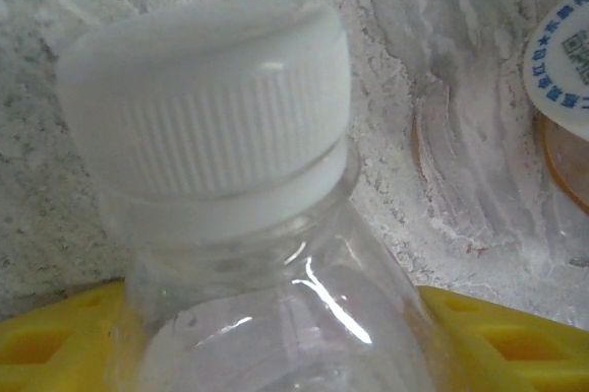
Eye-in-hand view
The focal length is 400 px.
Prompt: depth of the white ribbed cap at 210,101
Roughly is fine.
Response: ~67 millimeters

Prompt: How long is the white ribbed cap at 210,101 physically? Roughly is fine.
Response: ~56 millimeters

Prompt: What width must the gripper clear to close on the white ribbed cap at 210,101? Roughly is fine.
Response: ~36 millimeters

